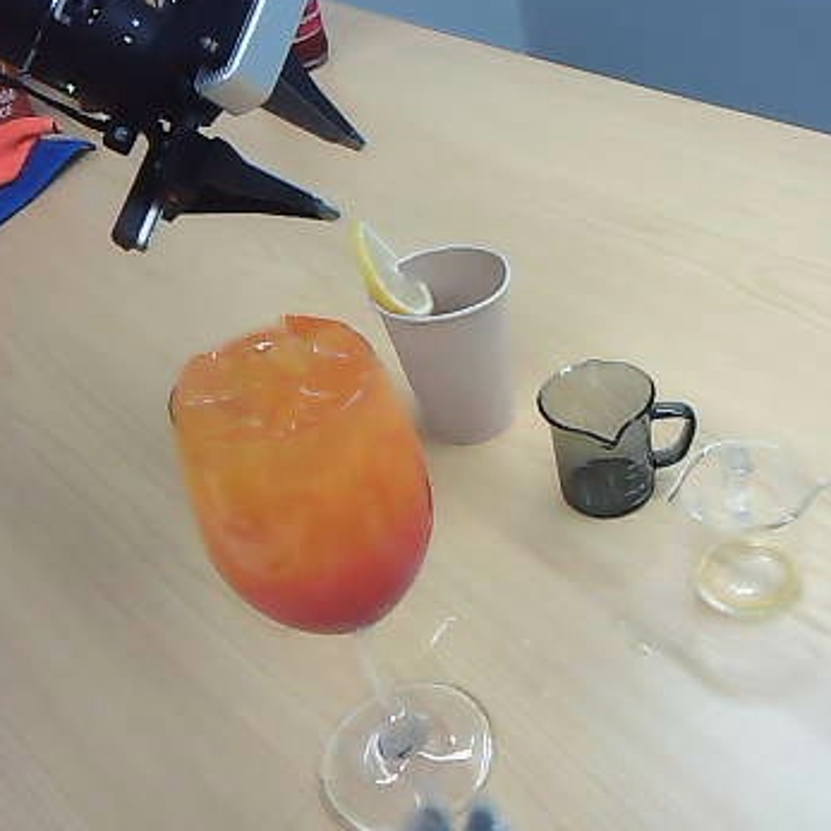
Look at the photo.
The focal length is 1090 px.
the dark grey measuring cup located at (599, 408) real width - 2.9 inches
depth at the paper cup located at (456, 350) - 23.3 inches
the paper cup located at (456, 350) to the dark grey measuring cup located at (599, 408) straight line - 3.4 inches
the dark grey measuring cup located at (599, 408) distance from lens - 22.4 inches
